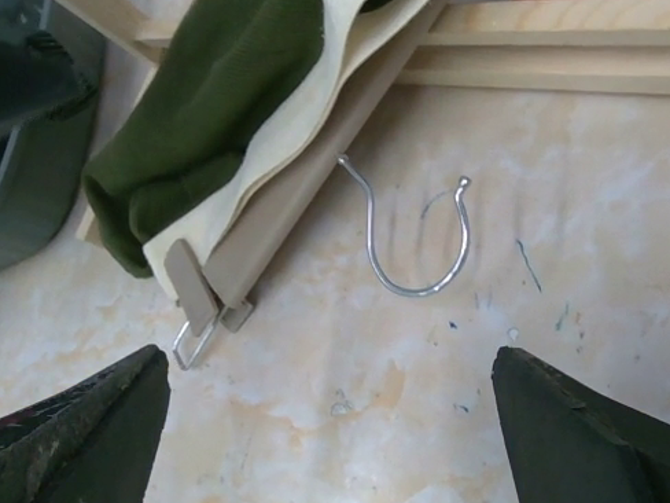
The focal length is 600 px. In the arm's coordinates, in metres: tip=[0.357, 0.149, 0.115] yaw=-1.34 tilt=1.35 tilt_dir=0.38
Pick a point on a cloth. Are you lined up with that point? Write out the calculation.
Cloth: at (243, 52)
Where the gripper would land if lowered straight down: (484, 425)
Gap right in the picture ≈ -0.064 m
Gap up in the picture ≈ 0.153 m
Picture right, in the arm's axes = (cos(yaw), sin(yaw)) = (cos(-1.34), sin(-1.34)) = (0.229, -0.973)
Picture up, in the arm's axes = (-sin(yaw), cos(yaw)) = (0.973, 0.229)
Move = gap right × picture right + gap up × picture up = -0.064 × (0.229, -0.973) + 0.153 × (0.973, 0.229) = (0.134, 0.097) m
New position = tip + move = (0.357, 0.149) + (0.134, 0.097) = (0.491, 0.246) m
Distance to move = √(0.134² + 0.097²) = 0.165 m
Lined up (within 0.02 m)? 0.165 ≥ 0.02, so no
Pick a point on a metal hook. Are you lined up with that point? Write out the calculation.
Metal hook: at (434, 287)
Where the gripper would land if lowered straight down: (484, 425)
Gap right in the picture ≈ -0.016 m
Gap up in the picture ≈ 0.059 m
Picture right, in the arm's axes = (cos(yaw), sin(yaw)) = (cos(-1.34), sin(-1.34)) = (0.229, -0.973)
Picture up, in the arm's axes = (-sin(yaw), cos(yaw)) = (0.973, 0.229)
Move = gap right × picture right + gap up × picture up = -0.016 × (0.229, -0.973) + 0.059 × (0.973, 0.229) = (0.054, 0.029) m
New position = tip + move = (0.357, 0.149) + (0.054, 0.029) = (0.411, 0.178) m
Distance to move = √(0.054² + 0.029²) = 0.061 m
Lined up (within 0.02 m)? 0.061 ≥ 0.02, so no
